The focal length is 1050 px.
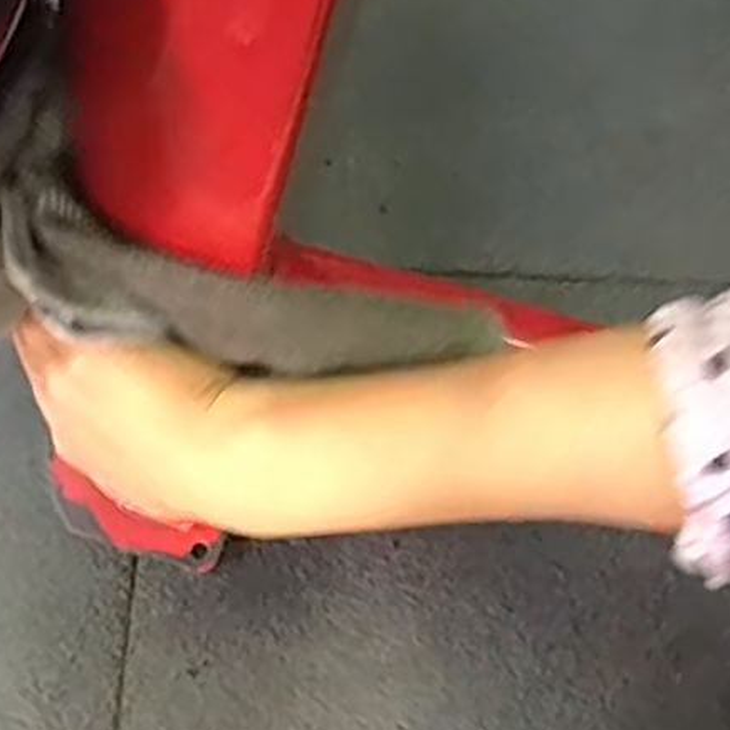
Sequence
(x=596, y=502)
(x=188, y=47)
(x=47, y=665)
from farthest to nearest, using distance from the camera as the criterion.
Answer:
(x=47, y=665) → (x=596, y=502) → (x=188, y=47)

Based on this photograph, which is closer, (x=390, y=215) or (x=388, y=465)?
(x=388, y=465)

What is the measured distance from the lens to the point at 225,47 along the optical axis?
257 millimetres

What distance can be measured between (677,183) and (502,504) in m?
0.490

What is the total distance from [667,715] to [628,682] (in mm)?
28

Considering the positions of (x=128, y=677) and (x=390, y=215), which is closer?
(x=128, y=677)

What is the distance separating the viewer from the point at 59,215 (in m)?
0.355

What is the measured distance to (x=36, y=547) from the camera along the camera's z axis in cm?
61.9

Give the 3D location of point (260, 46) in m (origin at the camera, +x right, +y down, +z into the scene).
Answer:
(-0.025, -0.076, 0.252)

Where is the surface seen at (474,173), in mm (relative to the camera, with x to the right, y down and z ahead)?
(77, -136, 758)

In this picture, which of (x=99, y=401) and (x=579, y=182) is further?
(x=579, y=182)

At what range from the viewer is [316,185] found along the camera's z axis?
0.731m

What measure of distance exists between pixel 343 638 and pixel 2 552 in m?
0.210

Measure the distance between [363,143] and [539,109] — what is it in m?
0.133

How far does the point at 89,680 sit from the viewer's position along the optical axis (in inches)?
23.40

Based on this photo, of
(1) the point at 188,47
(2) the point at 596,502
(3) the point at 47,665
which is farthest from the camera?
(3) the point at 47,665

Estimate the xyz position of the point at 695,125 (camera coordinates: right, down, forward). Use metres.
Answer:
(0.240, -0.174, 0.784)

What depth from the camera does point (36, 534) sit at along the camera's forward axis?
62.1 cm

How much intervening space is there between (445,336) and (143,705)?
0.336 m

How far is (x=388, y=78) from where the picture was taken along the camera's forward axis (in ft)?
2.508

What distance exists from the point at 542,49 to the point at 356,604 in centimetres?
43.3

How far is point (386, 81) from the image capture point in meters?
0.764

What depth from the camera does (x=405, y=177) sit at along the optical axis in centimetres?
74.6
